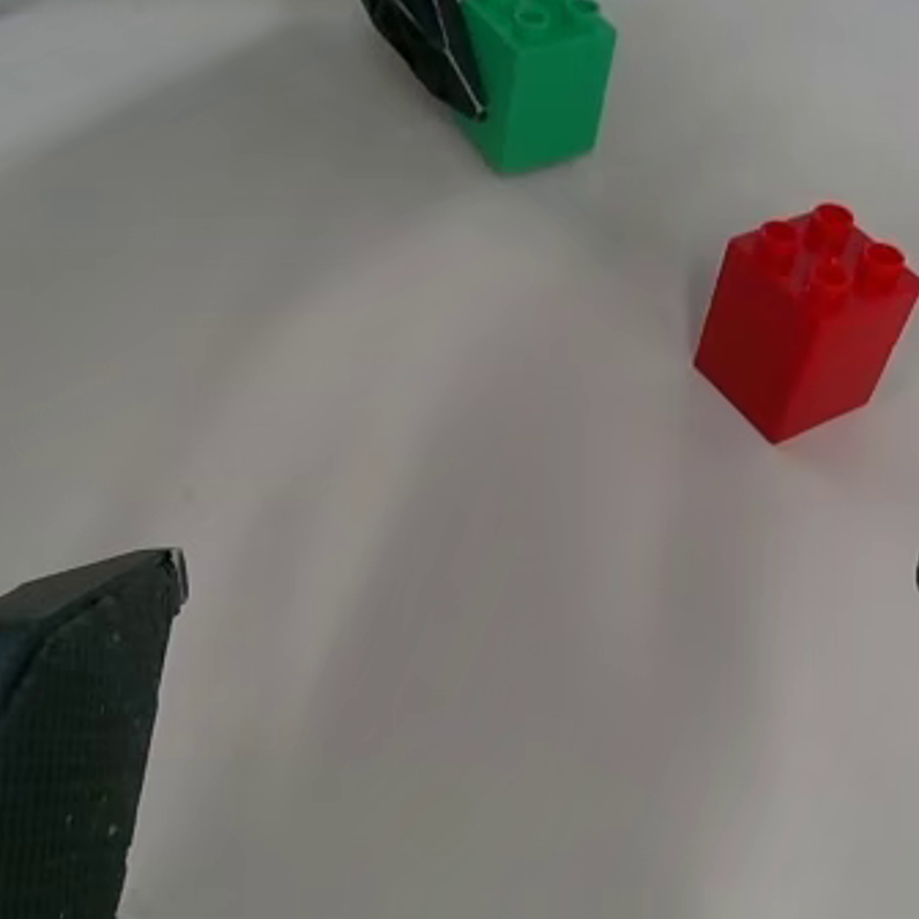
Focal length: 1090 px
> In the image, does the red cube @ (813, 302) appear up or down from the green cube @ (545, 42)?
down
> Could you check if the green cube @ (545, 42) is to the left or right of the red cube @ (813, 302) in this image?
left
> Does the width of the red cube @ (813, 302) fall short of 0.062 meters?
yes
